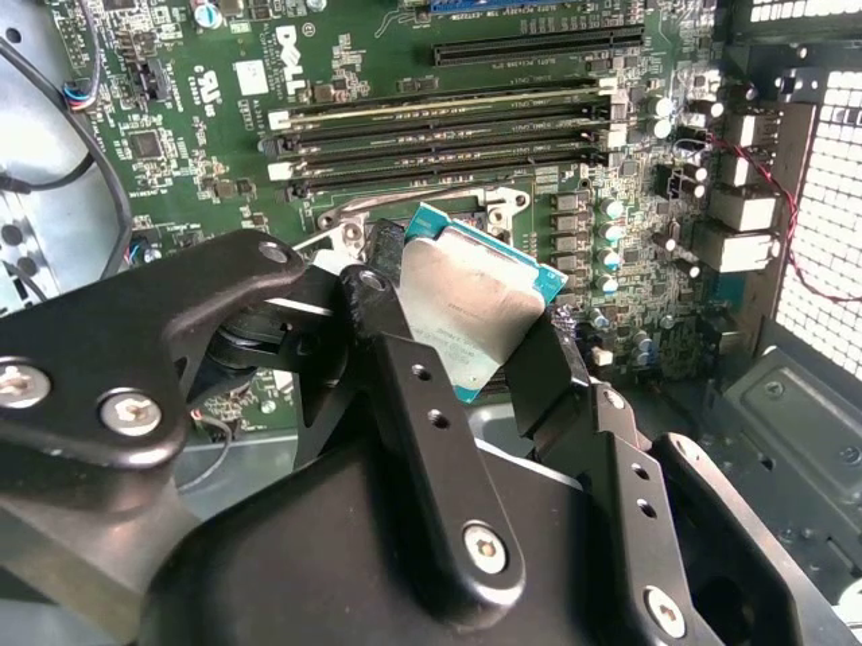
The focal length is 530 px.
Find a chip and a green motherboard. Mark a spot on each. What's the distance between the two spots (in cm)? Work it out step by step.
Chip: at (144, 144), depth ≈ 23.7 cm
Green motherboard: at (261, 115), depth ≈ 23.5 cm
Difference in the image plane ≈ 5.5 cm
Depth difference = 23.7 - 23.5 = 0.2 cm
Straight-line distance = √(difference in the image plane² + depth difference²) = √(5.5² + 0.2²) = 5.5 cm
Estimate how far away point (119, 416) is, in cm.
6.1
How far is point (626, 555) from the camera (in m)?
0.075
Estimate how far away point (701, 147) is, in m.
0.246
